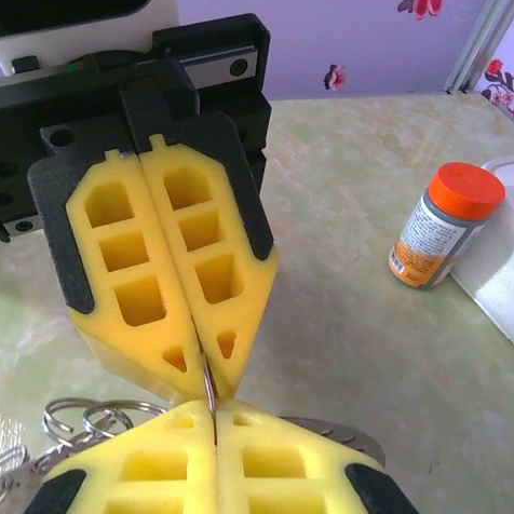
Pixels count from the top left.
left or right of the jaws: the orange-capped bottle located at (x=464, y=194)
=> right
Would a 120 millimetres advance of the TCP along its approach vector fall short of the white case located at (x=502, y=270)? Return a boolean.
=> true
Sideways, where's the white case located at (x=502, y=270) compared to the fingertips? Roughly is fine. Say it as you would aloud.
=> two hundred forty-three millimetres right
